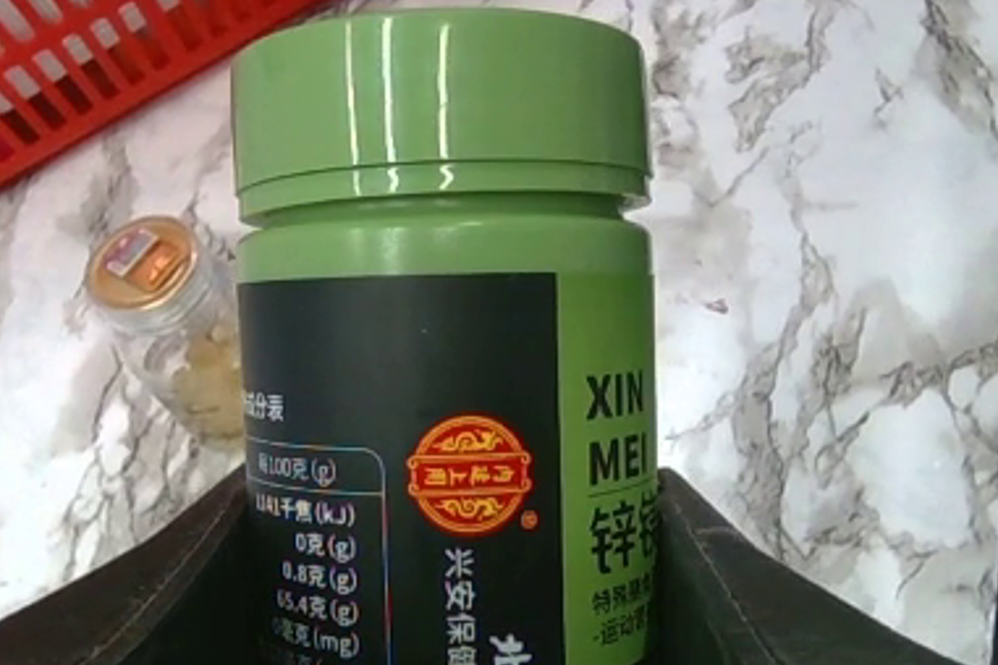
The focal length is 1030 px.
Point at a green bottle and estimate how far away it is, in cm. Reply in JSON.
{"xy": [443, 485], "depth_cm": 10.1}
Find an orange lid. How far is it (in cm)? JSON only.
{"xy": [163, 307], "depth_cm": 32.5}
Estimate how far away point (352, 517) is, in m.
0.103
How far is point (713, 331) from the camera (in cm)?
39.2
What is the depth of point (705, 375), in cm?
38.3
